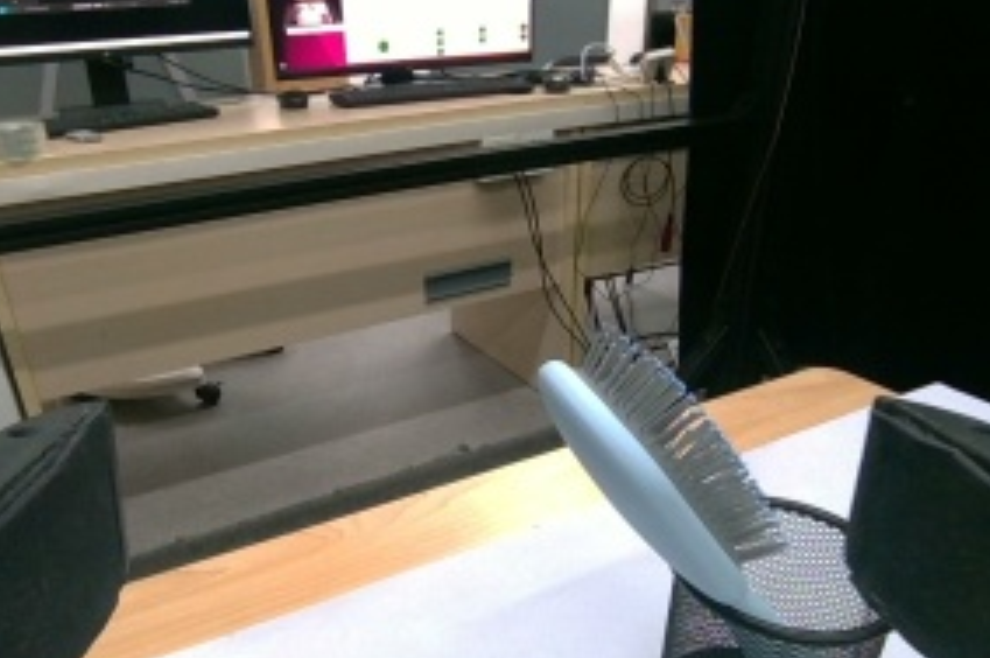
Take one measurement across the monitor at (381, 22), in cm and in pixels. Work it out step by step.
True span ≈ 60.8 cm
Endpoints: (267, 22), (529, 22)
Span in the image = 529 − 267 = 262 px
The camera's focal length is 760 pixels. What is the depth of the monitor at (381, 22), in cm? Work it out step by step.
Distance = focal length × true span ÷ span in the image = 760 × 60.8 ÷ 262 = 176.4 cm
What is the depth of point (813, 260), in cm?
149.4
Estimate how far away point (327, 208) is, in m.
1.447
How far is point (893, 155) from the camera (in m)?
1.398
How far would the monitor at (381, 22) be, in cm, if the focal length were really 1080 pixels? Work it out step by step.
Distance = focal length × true span ÷ span in the image = 1080 × 60.8 ÷ 262 = 250.6 cm
